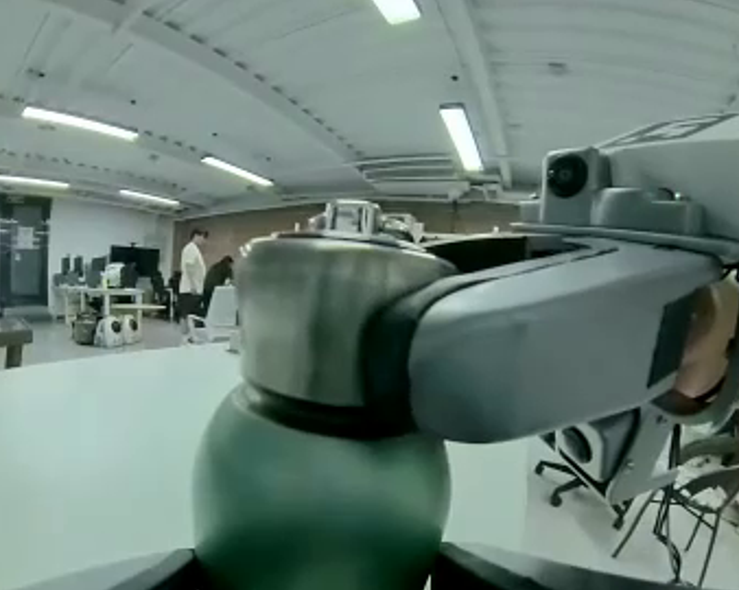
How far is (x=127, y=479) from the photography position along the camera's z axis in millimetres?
154

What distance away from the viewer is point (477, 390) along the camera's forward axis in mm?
46

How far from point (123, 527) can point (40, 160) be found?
6.584 m

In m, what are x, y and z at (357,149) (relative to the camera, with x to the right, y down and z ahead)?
(-0.124, -1.970, 4.537)

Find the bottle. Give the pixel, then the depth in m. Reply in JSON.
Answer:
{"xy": [322, 553], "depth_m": 0.062}

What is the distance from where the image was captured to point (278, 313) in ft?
0.230

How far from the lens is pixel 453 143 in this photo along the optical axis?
10.770 feet

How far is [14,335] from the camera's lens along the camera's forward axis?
991 millimetres

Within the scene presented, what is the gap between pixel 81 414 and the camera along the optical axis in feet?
0.744

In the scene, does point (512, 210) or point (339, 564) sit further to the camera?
point (512, 210)

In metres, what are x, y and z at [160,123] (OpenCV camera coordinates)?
(-2.461, -2.316, 3.639)

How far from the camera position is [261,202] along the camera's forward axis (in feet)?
17.013

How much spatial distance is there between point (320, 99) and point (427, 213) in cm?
213.8

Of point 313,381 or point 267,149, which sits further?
point 267,149

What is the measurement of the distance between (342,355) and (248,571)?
0.210ft

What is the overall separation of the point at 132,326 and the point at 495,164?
16.918ft

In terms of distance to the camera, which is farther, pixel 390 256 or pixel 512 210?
pixel 512 210

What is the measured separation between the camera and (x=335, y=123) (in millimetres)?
3885
